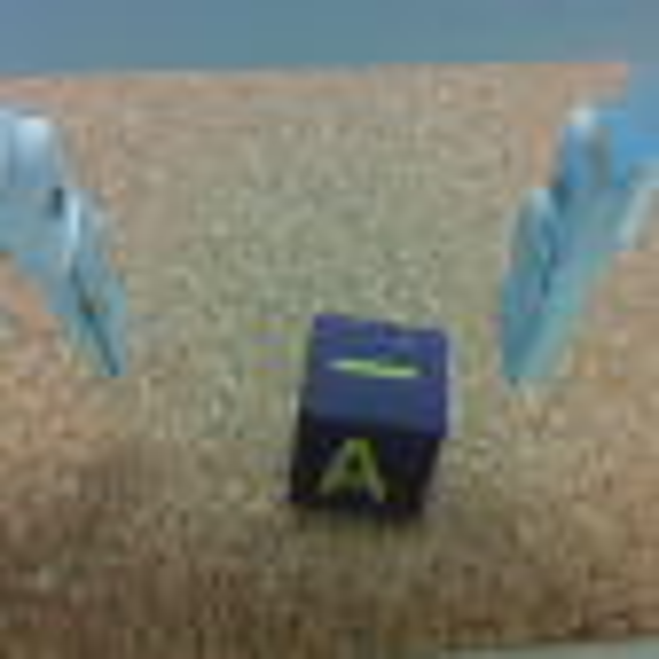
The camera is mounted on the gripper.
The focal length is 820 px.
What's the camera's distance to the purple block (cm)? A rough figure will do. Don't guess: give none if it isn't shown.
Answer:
around 20 cm
